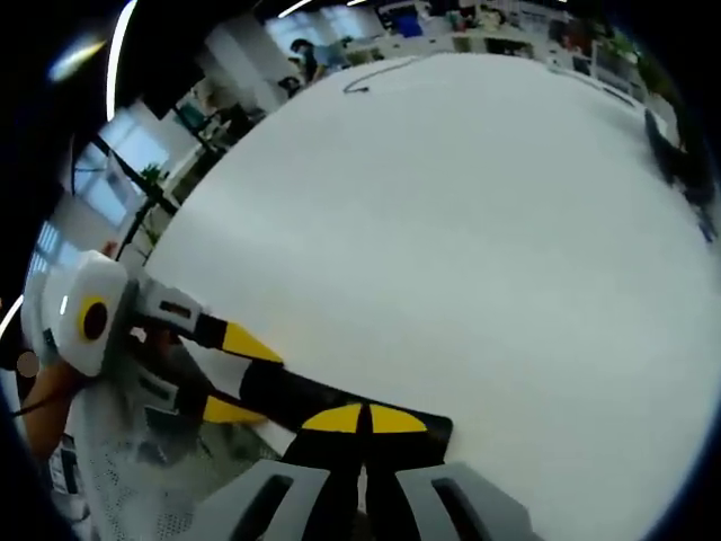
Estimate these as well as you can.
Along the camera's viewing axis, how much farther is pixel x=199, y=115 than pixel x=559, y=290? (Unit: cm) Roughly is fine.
100 cm
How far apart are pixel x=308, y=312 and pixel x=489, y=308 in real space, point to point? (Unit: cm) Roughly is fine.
14 cm
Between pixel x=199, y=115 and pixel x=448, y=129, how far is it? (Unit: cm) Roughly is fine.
197 cm
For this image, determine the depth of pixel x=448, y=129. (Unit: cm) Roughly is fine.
24 cm
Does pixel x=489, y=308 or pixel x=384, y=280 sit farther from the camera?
pixel x=384, y=280
